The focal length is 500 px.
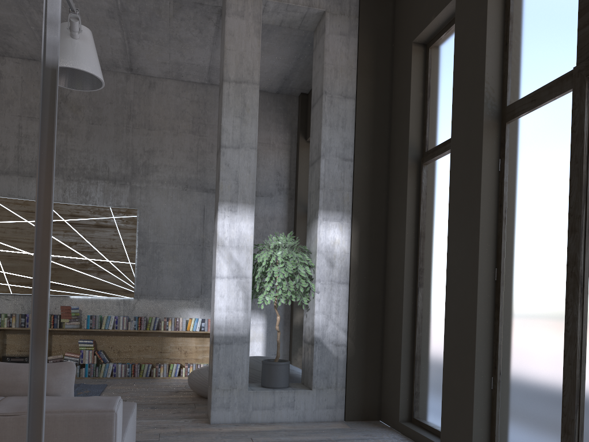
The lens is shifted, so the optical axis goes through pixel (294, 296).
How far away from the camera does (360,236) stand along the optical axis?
593 centimetres

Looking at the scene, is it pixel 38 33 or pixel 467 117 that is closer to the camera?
pixel 467 117

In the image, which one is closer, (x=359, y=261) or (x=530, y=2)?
(x=530, y=2)

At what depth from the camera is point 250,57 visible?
18.4 ft

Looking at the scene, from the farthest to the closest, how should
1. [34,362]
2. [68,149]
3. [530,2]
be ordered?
[68,149]
[530,2]
[34,362]

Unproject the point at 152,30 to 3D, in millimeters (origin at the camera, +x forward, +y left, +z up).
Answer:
(7140, 2015, 3767)

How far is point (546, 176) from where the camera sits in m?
3.74

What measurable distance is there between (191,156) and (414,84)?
178 inches

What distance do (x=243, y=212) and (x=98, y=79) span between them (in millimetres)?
2099

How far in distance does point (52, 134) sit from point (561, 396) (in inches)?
137

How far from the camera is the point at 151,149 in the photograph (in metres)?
8.64

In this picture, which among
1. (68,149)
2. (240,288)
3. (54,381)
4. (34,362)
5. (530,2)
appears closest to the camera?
(34,362)

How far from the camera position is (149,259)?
864 centimetres

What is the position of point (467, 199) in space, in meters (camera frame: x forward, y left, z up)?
(4.38, -1.50, 0.84)

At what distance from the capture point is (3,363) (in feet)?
9.50

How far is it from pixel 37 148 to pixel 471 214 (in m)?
7.13

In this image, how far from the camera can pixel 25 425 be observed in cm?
257

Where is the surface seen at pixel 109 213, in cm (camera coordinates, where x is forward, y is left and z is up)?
(846, 310, 140)

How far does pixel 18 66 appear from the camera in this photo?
8.14 m

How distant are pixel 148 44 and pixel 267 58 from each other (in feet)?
5.84

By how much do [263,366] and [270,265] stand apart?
3.87 ft

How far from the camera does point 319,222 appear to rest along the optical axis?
5813mm
